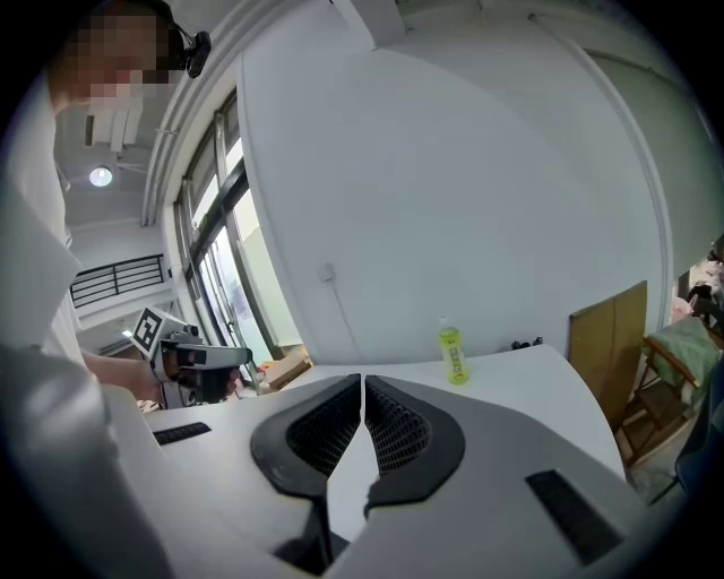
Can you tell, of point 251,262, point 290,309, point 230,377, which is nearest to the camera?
point 230,377

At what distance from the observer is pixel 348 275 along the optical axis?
2.635 feet

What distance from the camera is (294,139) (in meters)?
0.749

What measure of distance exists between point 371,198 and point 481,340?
0.766m

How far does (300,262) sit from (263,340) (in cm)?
132.6

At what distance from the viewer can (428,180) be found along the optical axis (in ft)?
1.900

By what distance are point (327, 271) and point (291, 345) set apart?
3.582 feet

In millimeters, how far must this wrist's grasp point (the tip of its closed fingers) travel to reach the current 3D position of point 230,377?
225

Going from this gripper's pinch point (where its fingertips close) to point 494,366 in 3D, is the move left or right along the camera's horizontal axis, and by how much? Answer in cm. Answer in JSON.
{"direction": "right", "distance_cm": 41.3}

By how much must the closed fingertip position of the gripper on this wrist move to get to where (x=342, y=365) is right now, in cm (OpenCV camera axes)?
(-10.8, 34.3, 75.0)

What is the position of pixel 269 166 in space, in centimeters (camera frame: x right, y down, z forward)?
(-58.9, -77.6, 85.3)

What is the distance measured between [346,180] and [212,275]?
7.999 feet

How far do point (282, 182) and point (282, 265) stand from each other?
0.488 metres

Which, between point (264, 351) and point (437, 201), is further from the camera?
point (264, 351)

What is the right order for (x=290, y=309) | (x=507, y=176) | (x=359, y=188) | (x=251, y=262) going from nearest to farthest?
(x=507, y=176) < (x=359, y=188) < (x=290, y=309) < (x=251, y=262)

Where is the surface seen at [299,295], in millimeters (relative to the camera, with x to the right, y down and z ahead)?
(-375, 29, 955)

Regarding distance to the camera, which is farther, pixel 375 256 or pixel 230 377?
pixel 375 256

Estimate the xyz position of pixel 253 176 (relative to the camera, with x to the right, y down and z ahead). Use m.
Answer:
(-0.730, -0.756, 0.898)

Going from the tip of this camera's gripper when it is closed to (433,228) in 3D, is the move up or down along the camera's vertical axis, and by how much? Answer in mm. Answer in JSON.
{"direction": "up", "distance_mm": 293}

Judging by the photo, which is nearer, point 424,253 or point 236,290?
point 424,253

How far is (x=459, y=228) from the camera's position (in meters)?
0.579

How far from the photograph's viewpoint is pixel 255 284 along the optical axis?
1.595 meters

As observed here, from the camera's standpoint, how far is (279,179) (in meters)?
0.842

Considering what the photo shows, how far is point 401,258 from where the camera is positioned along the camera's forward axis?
693 mm

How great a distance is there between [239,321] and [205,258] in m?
1.154

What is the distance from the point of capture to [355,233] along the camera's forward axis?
74.4cm

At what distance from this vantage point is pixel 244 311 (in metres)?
1.749
